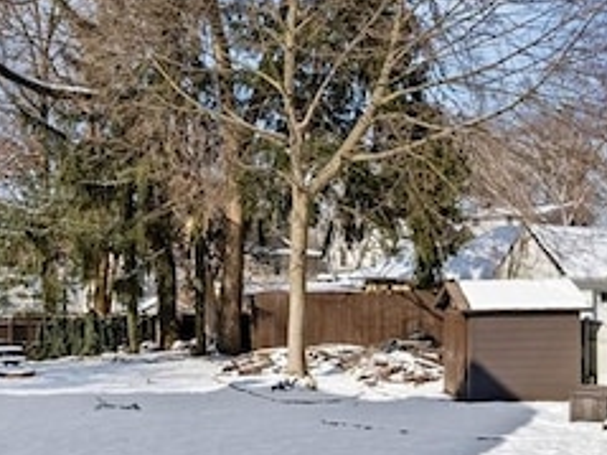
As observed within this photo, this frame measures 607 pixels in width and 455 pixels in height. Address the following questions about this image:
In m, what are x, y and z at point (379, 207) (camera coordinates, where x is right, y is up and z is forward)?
(2.07, 0.54, 27.87)

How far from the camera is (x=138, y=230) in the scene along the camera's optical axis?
28.8 meters

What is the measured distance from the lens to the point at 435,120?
75.6 ft

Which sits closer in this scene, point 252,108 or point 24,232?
point 252,108

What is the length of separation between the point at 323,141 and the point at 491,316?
760cm

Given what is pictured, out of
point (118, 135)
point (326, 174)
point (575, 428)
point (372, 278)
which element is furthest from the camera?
point (372, 278)

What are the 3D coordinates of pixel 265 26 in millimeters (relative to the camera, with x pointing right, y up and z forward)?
(-932, 4745, 24108)

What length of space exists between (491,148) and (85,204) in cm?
1287

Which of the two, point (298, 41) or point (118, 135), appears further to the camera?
point (118, 135)

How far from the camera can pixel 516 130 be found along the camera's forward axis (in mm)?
21730

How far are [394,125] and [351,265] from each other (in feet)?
122

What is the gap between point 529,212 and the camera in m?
22.6

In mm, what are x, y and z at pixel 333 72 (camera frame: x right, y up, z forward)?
(673, 3544, 23378)

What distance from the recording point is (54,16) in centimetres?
3128

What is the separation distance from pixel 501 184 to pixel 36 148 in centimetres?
1643

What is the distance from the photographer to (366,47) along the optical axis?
23.8 metres

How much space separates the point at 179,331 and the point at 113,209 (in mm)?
5581

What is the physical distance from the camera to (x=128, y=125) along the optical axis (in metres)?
26.6

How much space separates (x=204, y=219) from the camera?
1098 inches

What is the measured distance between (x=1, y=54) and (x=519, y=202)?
18.5 metres

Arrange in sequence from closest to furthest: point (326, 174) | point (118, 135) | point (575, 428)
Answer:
point (575, 428) → point (326, 174) → point (118, 135)

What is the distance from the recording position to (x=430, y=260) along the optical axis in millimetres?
28119

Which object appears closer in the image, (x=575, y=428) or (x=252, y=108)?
(x=575, y=428)
